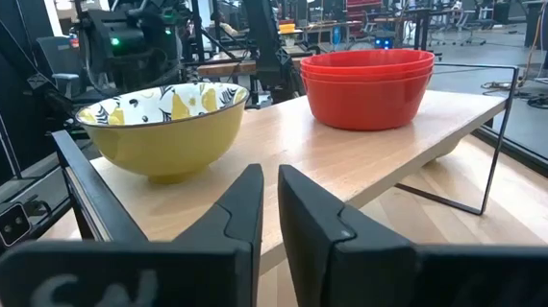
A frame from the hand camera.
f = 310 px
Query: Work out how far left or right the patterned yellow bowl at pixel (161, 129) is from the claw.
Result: 5.4 cm left
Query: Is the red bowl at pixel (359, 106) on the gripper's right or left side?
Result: Right
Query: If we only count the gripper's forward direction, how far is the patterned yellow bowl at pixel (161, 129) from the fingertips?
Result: Roughly 6.6 cm
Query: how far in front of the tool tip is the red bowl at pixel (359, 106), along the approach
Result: Roughly 16.3 cm
